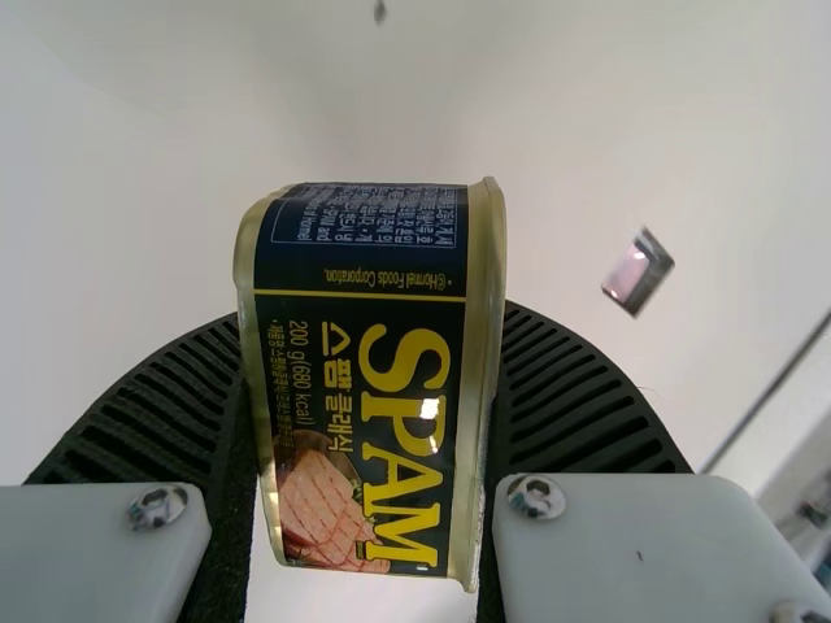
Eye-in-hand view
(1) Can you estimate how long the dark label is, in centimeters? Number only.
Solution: 8.5
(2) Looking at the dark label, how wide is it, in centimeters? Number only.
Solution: 3.6
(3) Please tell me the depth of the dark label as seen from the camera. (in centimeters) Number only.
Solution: 9.1
